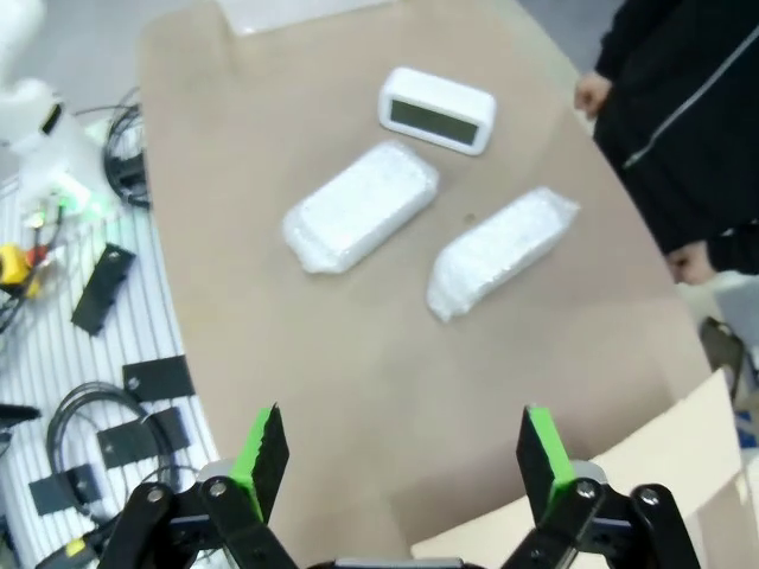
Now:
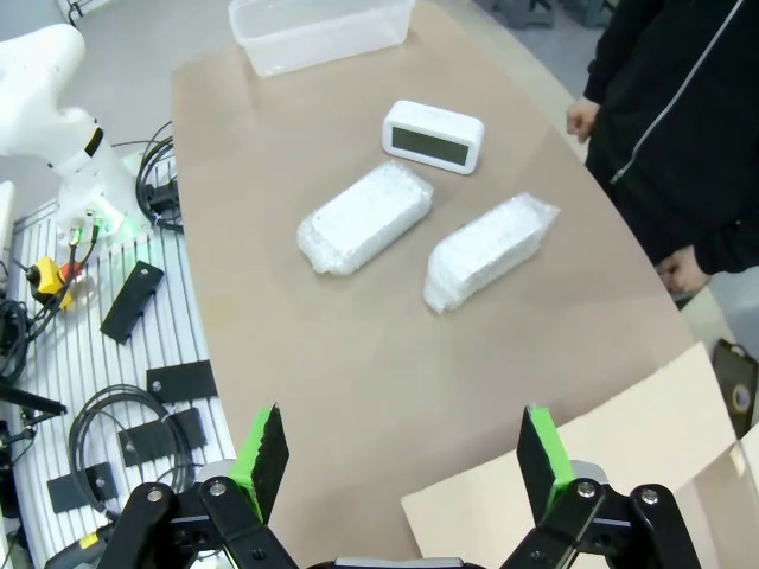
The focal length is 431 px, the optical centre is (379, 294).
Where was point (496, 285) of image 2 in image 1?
[504, 285]
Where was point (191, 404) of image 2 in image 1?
[171, 403]
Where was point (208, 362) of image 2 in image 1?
[185, 357]
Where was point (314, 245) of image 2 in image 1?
[304, 241]
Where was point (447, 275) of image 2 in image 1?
[456, 283]
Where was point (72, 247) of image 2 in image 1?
[37, 230]
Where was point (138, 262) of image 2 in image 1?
[107, 244]
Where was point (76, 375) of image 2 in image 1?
[49, 370]
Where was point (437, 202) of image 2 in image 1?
[442, 188]
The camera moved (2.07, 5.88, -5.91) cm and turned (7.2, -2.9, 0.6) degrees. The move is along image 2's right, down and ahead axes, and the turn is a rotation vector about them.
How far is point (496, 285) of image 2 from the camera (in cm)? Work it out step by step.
Same point in image 1: (504, 285)
Lens distortion: small
With the camera's turn undone = (504, 285) rotated by (-7.2, 2.9, -0.6) degrees = (529, 338)
Parallax in y = 338 - 285 = 53 px
Pixels from centre = 338 - 294 = 44 px
Depth = (focal length * move down - pixels from centre * move ahead) / parallax = (431 * 5.88 - 44 * (-5.91)) / 53 = (2534.28 - (-260.04)) / 53 = 2794.32 / 53 = 52.7 cm
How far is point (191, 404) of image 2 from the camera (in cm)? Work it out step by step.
Same point in image 1: (171, 403)
Lens distortion: too large to triangulate
Estimated depth ≈ 60.1 cm
